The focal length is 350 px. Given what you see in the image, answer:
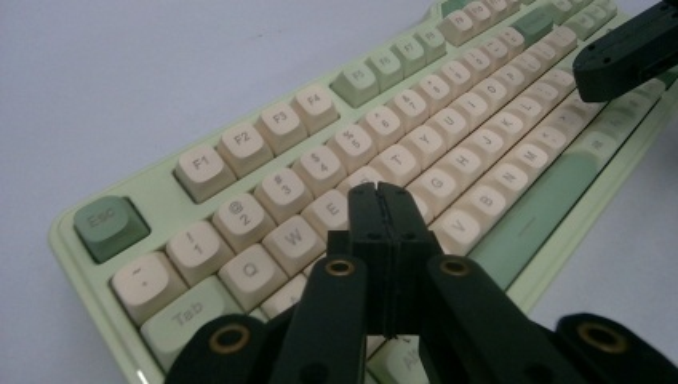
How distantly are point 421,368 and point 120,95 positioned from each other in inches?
8.43

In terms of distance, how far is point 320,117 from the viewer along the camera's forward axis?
157 mm

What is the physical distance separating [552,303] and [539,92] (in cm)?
11.0

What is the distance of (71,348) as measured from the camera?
130mm

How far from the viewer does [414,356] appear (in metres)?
0.110

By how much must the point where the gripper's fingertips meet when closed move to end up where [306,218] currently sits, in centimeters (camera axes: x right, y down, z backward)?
(-2.2, 0.3, -2.1)

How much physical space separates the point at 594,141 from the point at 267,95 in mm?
179

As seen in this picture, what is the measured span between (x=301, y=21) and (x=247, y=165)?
0.165 meters

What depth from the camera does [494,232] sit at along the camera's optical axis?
0.139 meters

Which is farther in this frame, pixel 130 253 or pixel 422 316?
pixel 130 253

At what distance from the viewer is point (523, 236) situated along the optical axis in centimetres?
13.8

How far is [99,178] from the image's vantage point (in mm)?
171

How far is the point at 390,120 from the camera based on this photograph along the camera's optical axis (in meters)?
0.159

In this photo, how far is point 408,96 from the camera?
6.63 inches

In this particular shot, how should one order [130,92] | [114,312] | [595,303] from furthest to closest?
1. [130,92]
2. [595,303]
3. [114,312]

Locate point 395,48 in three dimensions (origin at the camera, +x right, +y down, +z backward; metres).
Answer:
(0.030, -0.077, -0.185)

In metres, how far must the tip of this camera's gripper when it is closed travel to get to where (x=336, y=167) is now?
0.036

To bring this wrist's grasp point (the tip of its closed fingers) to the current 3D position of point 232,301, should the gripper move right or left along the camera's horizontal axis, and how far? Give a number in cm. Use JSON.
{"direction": "left", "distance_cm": 4.5}

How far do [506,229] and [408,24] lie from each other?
19.4 centimetres

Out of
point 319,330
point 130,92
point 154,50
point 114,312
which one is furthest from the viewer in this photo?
point 154,50

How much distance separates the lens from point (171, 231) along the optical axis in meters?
0.128

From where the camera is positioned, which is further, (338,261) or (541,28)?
(541,28)

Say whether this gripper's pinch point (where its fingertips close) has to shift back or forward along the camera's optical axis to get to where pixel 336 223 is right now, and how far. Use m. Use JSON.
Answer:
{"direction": "forward", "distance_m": 0.019}

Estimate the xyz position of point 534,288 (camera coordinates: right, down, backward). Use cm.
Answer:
(7.5, 3.7, -13.2)

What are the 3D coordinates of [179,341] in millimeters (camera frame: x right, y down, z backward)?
(-48, 45, -105)

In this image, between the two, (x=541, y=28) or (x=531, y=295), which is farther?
(x=541, y=28)
